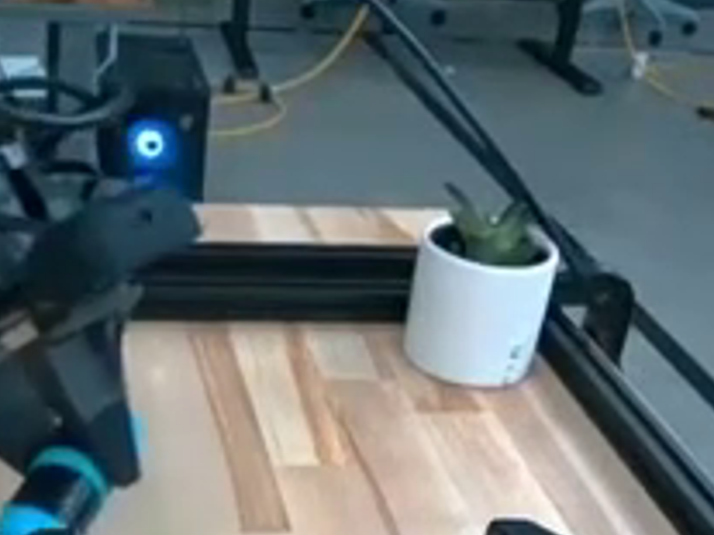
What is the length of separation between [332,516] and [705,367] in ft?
7.55

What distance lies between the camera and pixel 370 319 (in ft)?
2.30

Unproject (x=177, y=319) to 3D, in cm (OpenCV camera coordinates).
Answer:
(-10.8, 3.1, 66.6)

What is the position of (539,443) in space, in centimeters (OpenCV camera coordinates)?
(9.4, 9.3, 59.8)

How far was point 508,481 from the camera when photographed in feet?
1.85

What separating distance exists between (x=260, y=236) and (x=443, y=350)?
0.20 m

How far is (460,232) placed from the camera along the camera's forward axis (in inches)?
25.89

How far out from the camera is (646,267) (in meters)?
3.18

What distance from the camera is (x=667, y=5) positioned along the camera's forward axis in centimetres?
521.0

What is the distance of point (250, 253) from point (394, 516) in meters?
0.25

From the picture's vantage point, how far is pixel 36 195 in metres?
0.45

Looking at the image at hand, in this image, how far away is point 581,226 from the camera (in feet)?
11.14

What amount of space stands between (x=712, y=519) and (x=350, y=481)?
0.17 meters

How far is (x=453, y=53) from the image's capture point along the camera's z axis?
5046 millimetres

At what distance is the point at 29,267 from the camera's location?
15.58 inches

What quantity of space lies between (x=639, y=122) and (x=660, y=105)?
287 millimetres

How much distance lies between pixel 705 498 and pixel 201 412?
0.25 metres

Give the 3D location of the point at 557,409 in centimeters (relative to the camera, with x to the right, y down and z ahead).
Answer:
(10.8, 7.9, 63.6)
